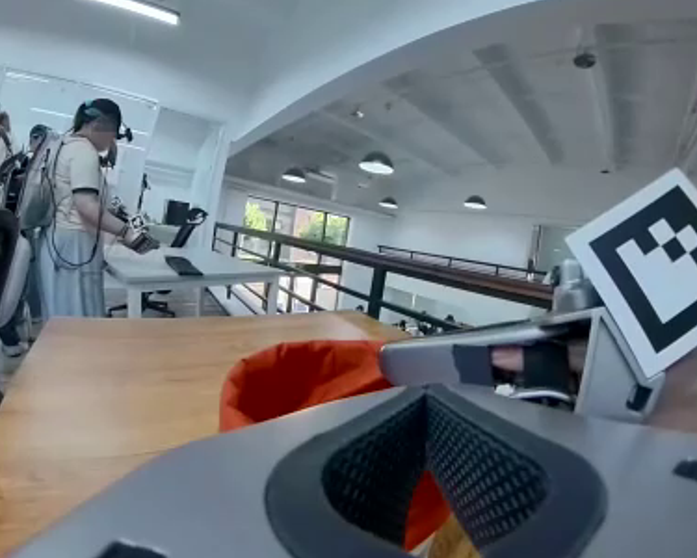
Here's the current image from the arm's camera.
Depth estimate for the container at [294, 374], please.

About 0.9 feet.

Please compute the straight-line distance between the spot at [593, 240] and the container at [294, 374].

About 0.9 feet.

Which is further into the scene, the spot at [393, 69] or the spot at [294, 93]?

The spot at [294, 93].

